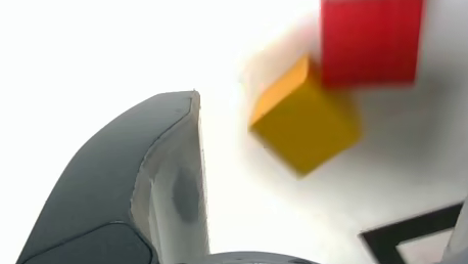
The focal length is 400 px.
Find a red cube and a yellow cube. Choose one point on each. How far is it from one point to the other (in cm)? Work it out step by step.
Red cube: at (369, 19), depth ≈ 16.4 cm
Yellow cube: at (308, 122), depth ≈ 19.5 cm
Offset in the image plane ≈ 4.5 cm
Depth offset = 19.5 - 16.4 = 3.1 cm
Straight-line distance = √(offset in the image plane² + depth offset²) = √(4.5² + 3.1²) = 5.5 cm
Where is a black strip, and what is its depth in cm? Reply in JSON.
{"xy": [383, 239], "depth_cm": 26.3}
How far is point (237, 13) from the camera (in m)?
0.217
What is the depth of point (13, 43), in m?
0.263
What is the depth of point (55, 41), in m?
0.254
